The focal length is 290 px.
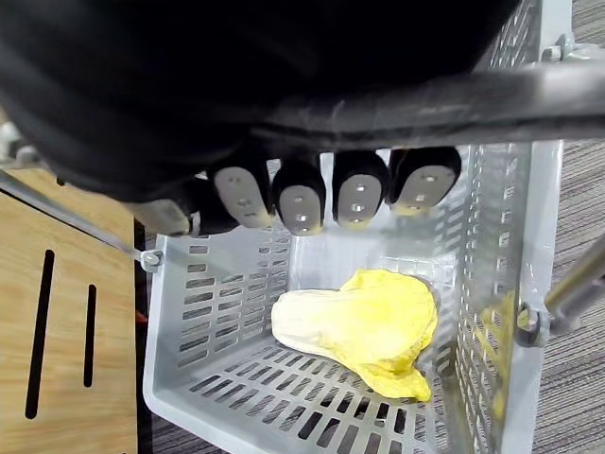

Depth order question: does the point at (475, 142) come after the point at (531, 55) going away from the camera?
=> no
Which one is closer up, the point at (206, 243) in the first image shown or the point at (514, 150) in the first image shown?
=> the point at (514, 150) in the first image shown
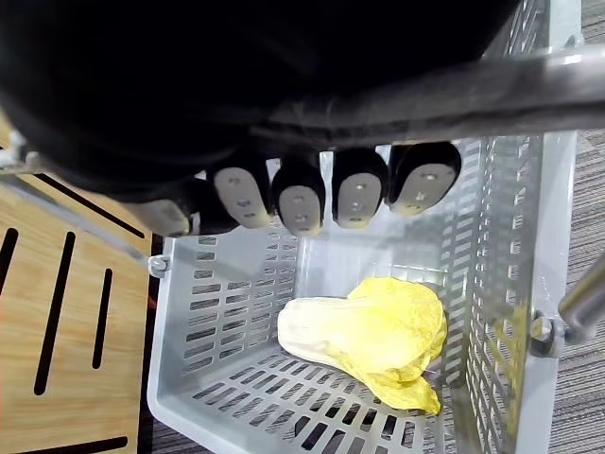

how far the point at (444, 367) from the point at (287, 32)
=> 0.348 m
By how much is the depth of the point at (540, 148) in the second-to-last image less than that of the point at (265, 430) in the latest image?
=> 0.093 m
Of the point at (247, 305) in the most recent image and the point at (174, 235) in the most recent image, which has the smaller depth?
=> the point at (174, 235) in the most recent image
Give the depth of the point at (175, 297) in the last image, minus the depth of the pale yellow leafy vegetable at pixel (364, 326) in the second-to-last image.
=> -0.064 m
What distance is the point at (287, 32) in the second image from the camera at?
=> 0.047 m
